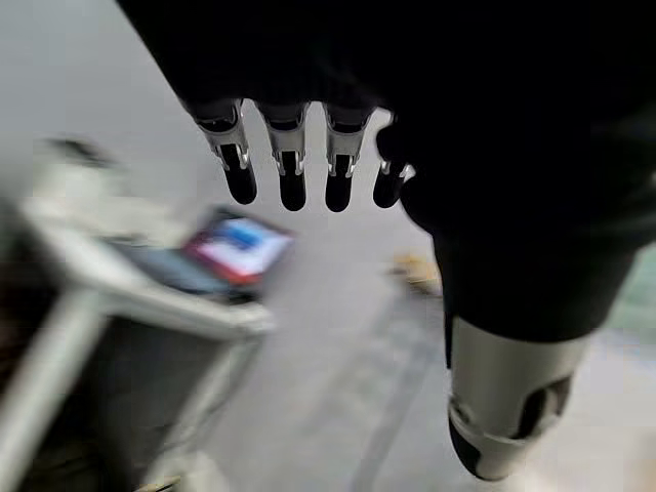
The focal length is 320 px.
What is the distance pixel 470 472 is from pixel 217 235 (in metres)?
0.86

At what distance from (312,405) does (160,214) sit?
0.83m

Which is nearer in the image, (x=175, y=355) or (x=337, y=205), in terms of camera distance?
(x=337, y=205)

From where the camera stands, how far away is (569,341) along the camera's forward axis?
14.4 centimetres

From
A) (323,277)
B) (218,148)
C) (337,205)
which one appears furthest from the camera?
(323,277)

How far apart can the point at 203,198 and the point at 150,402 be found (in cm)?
68.8

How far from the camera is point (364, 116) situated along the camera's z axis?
164 mm

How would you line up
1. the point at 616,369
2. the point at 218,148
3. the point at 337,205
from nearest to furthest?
the point at 218,148, the point at 337,205, the point at 616,369

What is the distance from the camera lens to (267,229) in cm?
87.3

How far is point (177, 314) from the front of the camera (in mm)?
674

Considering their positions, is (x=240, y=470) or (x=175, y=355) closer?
(x=240, y=470)

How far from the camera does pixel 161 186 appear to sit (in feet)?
3.61

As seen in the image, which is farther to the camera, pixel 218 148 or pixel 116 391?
pixel 116 391

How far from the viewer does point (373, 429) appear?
2.165 feet

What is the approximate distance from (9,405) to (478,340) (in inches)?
27.95

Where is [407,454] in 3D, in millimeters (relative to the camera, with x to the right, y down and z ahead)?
(140, 366, 613)

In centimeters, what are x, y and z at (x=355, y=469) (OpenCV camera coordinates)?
(4.2, 41.5, 64.3)

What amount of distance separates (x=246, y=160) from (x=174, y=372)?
0.97 metres

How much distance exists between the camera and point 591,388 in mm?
538

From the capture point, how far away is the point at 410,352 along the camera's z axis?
0.69 m

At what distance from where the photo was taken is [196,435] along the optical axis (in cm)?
79.0

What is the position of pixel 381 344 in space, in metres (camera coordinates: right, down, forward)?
(0.109, 0.186, 0.729)
